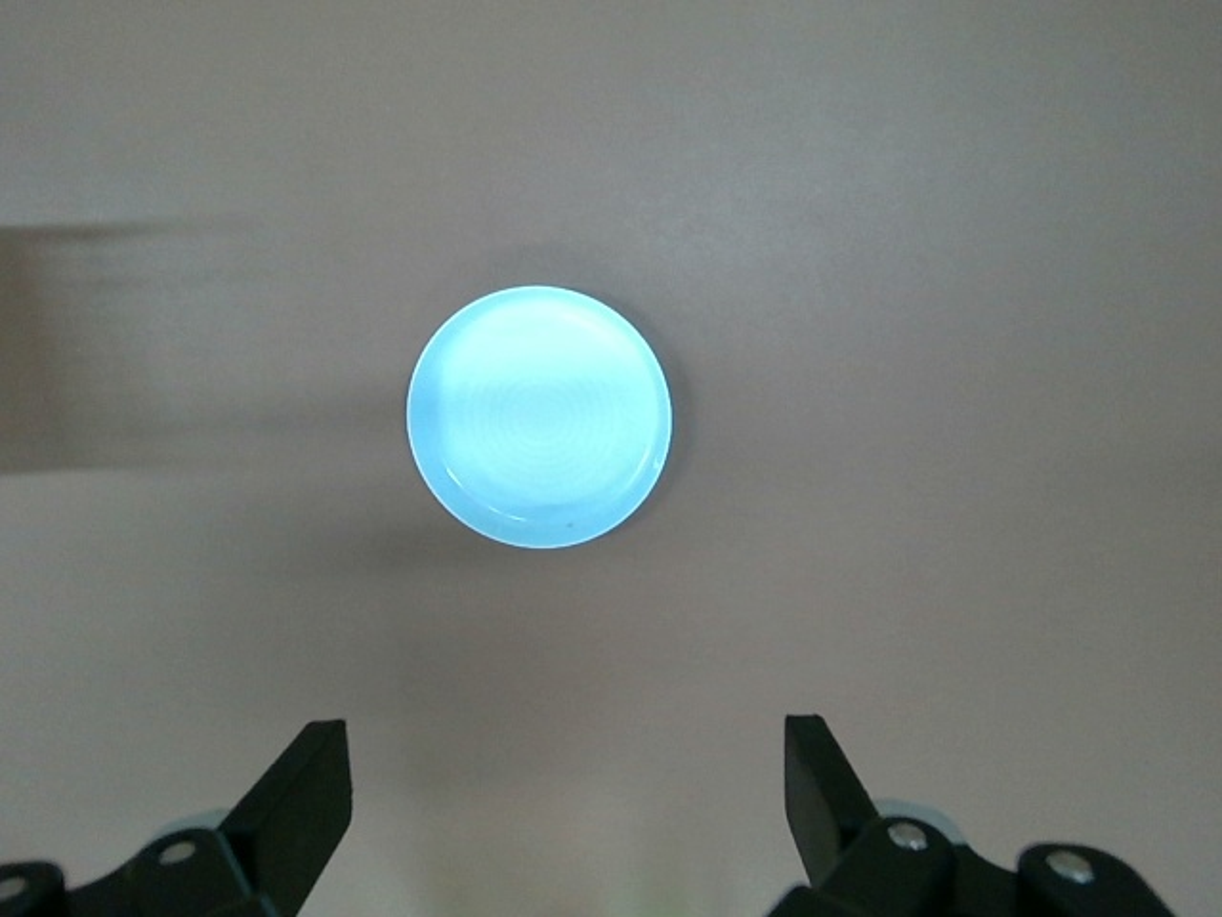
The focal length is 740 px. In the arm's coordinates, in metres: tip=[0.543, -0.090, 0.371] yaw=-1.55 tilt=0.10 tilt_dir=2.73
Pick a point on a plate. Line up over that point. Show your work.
Plate: pixel (537, 392)
Where the gripper would land: (617, 436)
Error right in the picture ≈ -0.056 m
Error up in the picture ≈ 0.031 m
Picture right, in the arm's axes = (cos(yaw), sin(yaw)) = (cos(-1.55), sin(-1.55)) = (0.021, -1.000)
Picture up, in the arm's axes = (-sin(yaw), cos(yaw)) = (1.000, 0.021)
Move = error right × picture right + error up × picture up = -0.056 × (0.021, -1.000) + 0.031 × (1.000, 0.021) = (0.030, 0.057) m
New position = tip + move = (0.543, -0.090) + (0.030, 0.057) = (0.573, -0.033) m
Length of the move = √(0.030² + 0.057²) = 0.064 m
Already lined up (within 0.02 m)? 0.064 ≥ 0.02, so no
